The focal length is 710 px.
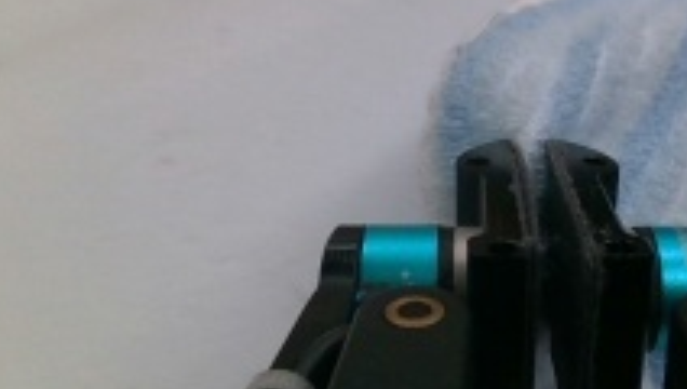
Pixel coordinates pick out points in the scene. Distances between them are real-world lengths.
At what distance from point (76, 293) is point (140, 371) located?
28mm

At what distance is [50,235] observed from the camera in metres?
0.193

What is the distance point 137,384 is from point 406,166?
0.293ft

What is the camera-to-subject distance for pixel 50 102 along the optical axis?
0.743 feet

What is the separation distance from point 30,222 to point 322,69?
95mm

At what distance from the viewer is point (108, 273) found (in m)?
0.184

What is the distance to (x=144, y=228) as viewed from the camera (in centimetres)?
19.3

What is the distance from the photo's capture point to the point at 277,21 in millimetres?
253

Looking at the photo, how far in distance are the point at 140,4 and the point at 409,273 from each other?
0.206 metres

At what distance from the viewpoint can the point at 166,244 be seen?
7.45 inches

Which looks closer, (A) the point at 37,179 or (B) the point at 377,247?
(B) the point at 377,247

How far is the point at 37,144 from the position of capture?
0.215 metres

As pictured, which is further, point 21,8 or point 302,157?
point 21,8

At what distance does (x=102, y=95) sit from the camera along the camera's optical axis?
22.8 cm

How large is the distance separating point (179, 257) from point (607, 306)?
130mm

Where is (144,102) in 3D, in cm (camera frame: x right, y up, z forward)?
(-5.9, 2.8, 22.6)

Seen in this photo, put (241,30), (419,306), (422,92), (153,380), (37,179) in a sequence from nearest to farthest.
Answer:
(419,306), (153,380), (37,179), (422,92), (241,30)

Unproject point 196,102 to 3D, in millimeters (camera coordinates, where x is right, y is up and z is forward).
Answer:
(-44, 29, 225)

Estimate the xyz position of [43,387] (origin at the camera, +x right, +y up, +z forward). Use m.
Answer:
(-0.063, -0.041, 0.165)

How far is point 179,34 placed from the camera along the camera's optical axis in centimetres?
24.8

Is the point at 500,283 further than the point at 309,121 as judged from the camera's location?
No

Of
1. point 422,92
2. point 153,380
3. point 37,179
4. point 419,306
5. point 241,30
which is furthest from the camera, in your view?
point 241,30
